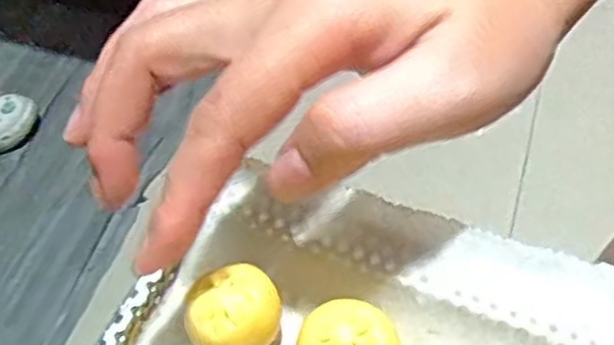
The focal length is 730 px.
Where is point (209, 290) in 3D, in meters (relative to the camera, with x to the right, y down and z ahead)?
(-0.028, 0.033, 0.209)

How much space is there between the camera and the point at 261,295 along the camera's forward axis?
209mm

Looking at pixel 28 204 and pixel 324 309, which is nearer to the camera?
pixel 324 309

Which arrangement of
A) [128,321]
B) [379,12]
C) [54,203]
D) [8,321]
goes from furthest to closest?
[54,203] → [8,321] → [128,321] → [379,12]

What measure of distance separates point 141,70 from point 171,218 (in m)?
0.045

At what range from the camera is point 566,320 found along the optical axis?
0.210 meters

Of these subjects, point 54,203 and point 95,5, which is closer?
point 54,203

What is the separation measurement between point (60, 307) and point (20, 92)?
427 millimetres

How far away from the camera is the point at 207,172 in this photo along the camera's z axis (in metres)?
0.186

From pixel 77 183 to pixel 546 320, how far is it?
1.123m

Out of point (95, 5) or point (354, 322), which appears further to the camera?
point (95, 5)

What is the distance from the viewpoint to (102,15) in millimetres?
1469

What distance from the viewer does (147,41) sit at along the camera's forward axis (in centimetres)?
20.4

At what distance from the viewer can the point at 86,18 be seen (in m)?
1.460

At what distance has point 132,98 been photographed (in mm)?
204

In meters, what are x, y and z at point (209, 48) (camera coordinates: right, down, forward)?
(-0.027, -0.035, 0.204)

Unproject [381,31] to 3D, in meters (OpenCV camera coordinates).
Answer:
(0.019, -0.037, 0.190)

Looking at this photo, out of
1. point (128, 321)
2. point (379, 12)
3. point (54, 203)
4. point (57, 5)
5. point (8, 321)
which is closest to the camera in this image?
point (379, 12)

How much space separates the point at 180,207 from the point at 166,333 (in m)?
0.055

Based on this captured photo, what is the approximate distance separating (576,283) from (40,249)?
1095 millimetres

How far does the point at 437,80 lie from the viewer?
183 millimetres

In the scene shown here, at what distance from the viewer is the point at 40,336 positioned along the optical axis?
3.610ft
